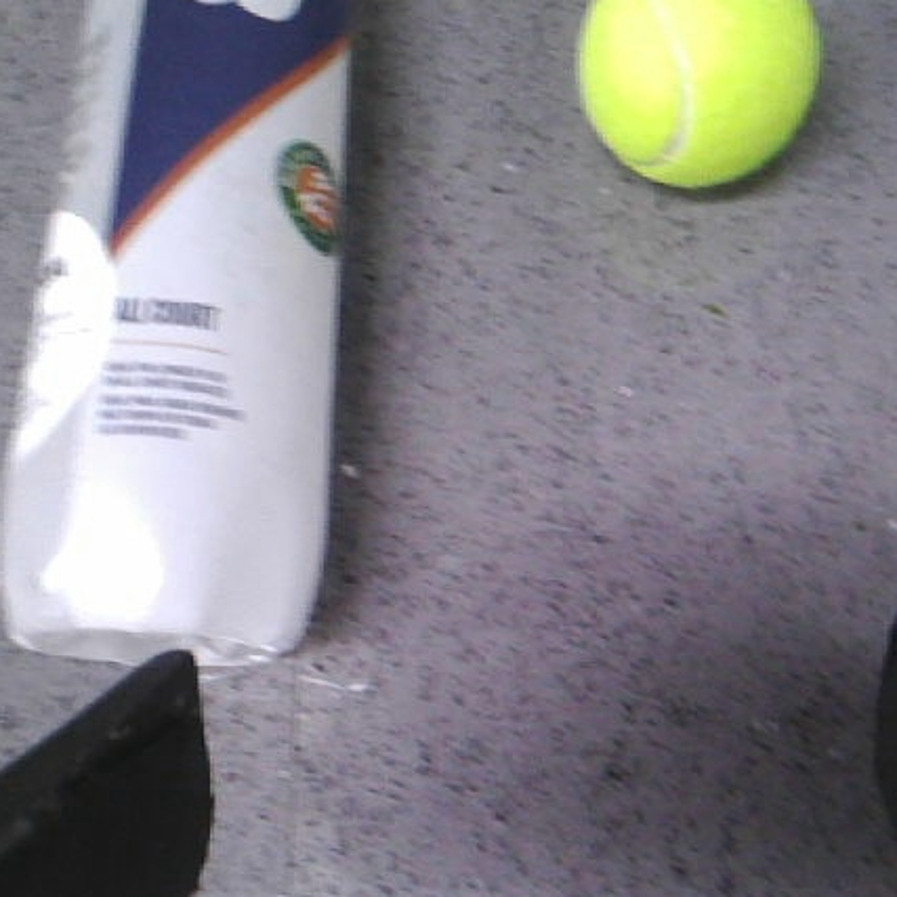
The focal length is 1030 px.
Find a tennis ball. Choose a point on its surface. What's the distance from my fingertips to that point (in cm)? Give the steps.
Where the fingertips would meet: pixel (549, 713), depth ~ 11.7 cm
Tennis ball: pixel (700, 38), depth ~ 27.0 cm
Forward = object depth - fingertip depth = 27.0 - 11.7 = 15.3 cm
Right of the fingertips ~ 4.3 cm
Down from the fingertips ~ -13.3 cm
Straight-line distance = sqrt(forward**2 + right**2 + down**2) = sqrt(15.3**2 + 4.3**2 + (-13.3)**2) = 20.7 cm
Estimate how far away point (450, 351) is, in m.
0.309
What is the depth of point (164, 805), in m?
0.101
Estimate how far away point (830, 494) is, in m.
0.284
